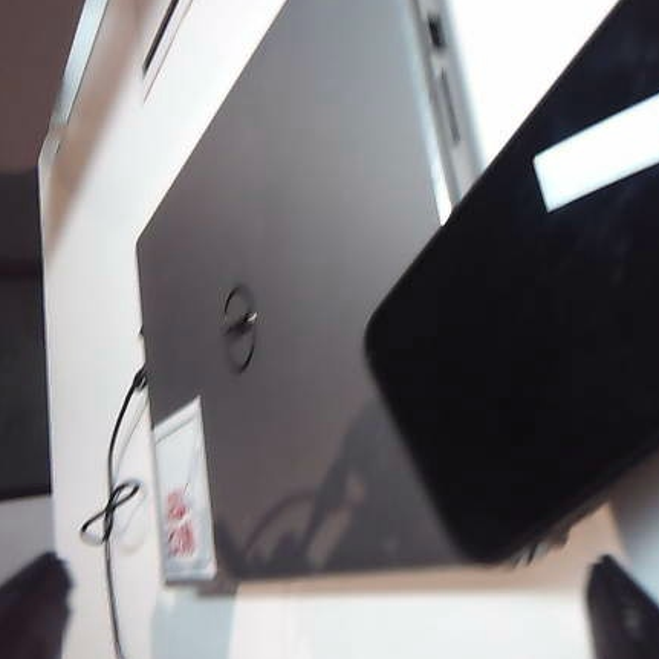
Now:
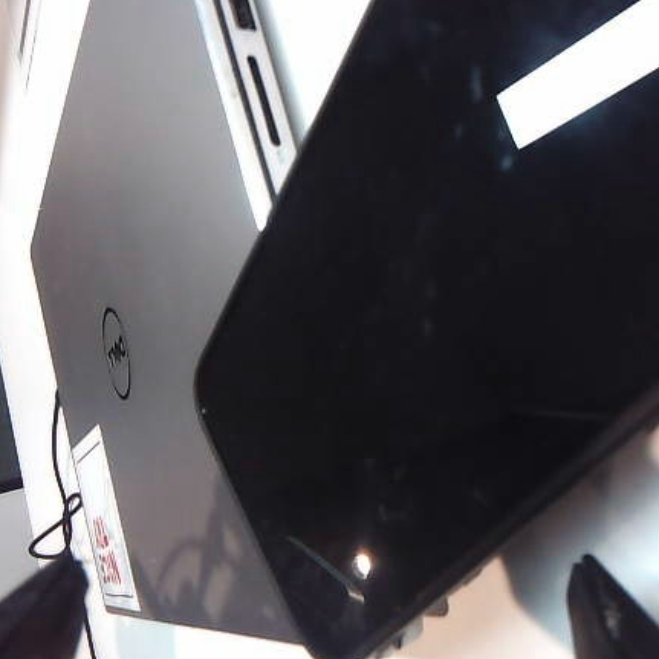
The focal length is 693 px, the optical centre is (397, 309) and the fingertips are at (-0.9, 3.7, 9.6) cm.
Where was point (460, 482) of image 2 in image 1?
[630, 397]
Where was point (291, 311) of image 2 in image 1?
[482, 263]
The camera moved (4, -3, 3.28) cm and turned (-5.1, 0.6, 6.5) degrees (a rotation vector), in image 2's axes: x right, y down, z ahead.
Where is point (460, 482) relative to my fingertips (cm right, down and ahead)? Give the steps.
Same point in image 1: (630, 397)
Lens distortion: small
Corrected for the turn = (630, 397) rotated by (5.1, -0.6, -6.5) degrees = (626, 309)
Disparity in y = 309 - 482 = -173 px
Pixels from centre = 309 - 309 = 0 px
Depth = (focal length * move down - pixels from centre * move ahead) / disparity = (693 * (-3) - 0 * 3.28) / (-173) = (-2079 - 0) / (-173) = -2079 / (-173) = 12.0 cm
Right of the camera = (x - centre x) * depth / focal length = (460 - 397) * 12.0 / 693 = 1.1 cm
Down from the camera = (y - centre y) * depth / focal length = (482 - 309) * 12.0 / 693 = 3.0 cm
From the fingertips = (right, down, depth) - fingertips = (1.1, 3.0, 12.0) - (-0.9, 3.7, 9.6) = (2.0, -0.7, 2.4) cm
If I closed now, would that point be between the fingertips? no
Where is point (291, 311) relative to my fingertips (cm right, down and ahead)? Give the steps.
Same point in image 1: (482, 263)
Lens distortion: small
Corrected for the turn = (482, 263) rotated by (5.1, -0.6, -6.5) degrees = (466, 192)
Disparity in x = 466 - 291 = 175 px
Pixels from centre = 466 - 397 = 69 px
Depth = (focal length * move right - pixels from centre * move ahead) / disparity = (693 * 4 - 69 * 3.28) / 175 = (2772 - 226.32) / 175 = 2545.68 / 175 = 14.5 cm
Right of the camera = (x - centre x) * depth / focal length = (291 - 397) * 14.5 / 693 = -2.2 cm
Down from the camera = (y - centre y) * depth / focal length = (311 - 309) * 14.5 / 693 = 0.0 cm
From the fingertips = (right, down, depth) - fingertips = (-2.2, 0.0, 14.5) - (-0.9, 3.7, 9.6) = (-1.3, -3.7, 4.9) cm
If I closed now, would that point be between the fingertips? no
